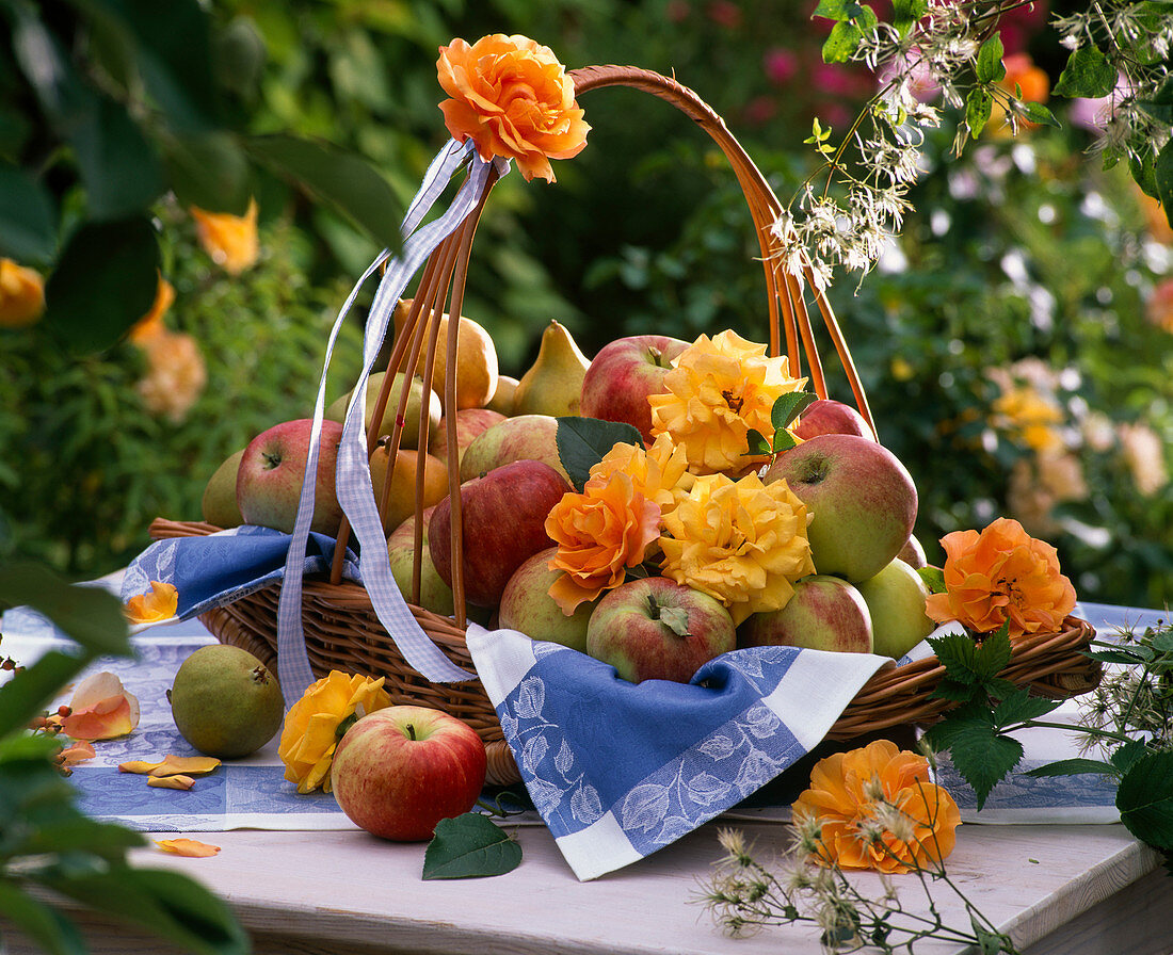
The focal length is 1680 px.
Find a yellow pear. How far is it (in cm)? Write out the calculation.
Location: (466, 358)
Opposite edges: (399, 303), (493, 391)
Size in pixels = √((493 - 399)² + (391 - 303)²) = 129 px
Physical size ≈ 7.9 cm
Distance from the camera = focal length × physical size / size in pixels = 1680 × 7.9 / 129 = 102.9 cm
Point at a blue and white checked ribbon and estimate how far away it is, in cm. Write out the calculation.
Location: (356, 440)
Opposite edges: (295, 698), (442, 150)
Size in pixels = √((442 - 295)² + (698 - 150)²) = 567 px
Physical size ≈ 28.7 cm
Distance from the camera = focal length × physical size / size in pixels = 1680 × 28.7 / 567 = 85.0 cm
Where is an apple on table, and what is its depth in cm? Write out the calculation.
Location: (407, 771)
Opposite edges: (333, 789), (484, 754)
Size in pixels = √((484 - 333)² + (789 - 754)²) = 155 px
Physical size ≈ 6.9 cm
Distance from the camera = focal length × physical size / size in pixels = 1680 × 6.9 / 155 = 74.8 cm
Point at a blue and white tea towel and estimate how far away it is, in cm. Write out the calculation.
Location: (654, 735)
Opposite edges: (513, 754), (889, 662)
Size in pixels = √((889 - 513)² + (754 - 662)²) = 387 px
Physical size ≈ 17.1 cm
Distance from the camera = focal length × physical size / size in pixels = 1680 × 17.1 / 387 = 74.2 cm
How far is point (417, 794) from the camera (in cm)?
73.8
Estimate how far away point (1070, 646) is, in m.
0.776
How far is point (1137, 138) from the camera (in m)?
0.767
